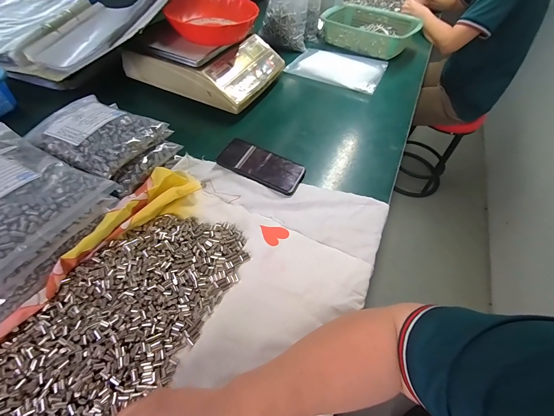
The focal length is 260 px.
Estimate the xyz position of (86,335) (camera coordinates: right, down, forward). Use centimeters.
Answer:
(-21.6, 14.5, 29.4)

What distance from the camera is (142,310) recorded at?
321 millimetres

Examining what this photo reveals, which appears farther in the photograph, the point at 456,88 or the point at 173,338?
the point at 456,88

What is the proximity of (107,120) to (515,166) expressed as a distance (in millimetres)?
2039

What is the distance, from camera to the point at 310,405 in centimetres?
23.1

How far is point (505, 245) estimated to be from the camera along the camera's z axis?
1.22m

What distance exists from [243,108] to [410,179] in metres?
1.23

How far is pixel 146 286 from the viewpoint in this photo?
34.0cm

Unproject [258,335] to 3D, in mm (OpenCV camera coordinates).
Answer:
(-23, 158, 323)

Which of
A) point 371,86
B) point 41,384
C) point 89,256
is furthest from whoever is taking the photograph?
point 371,86

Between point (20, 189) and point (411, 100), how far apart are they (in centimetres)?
83.2

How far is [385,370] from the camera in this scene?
0.26 m

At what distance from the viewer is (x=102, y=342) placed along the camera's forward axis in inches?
11.46

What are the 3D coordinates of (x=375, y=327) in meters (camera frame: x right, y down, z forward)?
(0.104, 0.125, 0.274)

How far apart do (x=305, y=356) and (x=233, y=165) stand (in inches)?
13.71

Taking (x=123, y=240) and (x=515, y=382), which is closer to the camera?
(x=515, y=382)

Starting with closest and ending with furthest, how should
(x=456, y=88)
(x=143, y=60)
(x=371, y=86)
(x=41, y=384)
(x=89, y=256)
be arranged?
(x=41, y=384) < (x=89, y=256) < (x=143, y=60) < (x=371, y=86) < (x=456, y=88)

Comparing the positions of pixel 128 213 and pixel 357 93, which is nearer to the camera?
pixel 128 213

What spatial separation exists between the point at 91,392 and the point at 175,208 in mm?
256

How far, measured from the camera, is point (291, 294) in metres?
0.36

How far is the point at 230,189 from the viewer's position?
0.47 meters

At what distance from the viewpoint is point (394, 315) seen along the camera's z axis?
0.923 ft

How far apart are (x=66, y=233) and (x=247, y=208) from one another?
25.0 cm
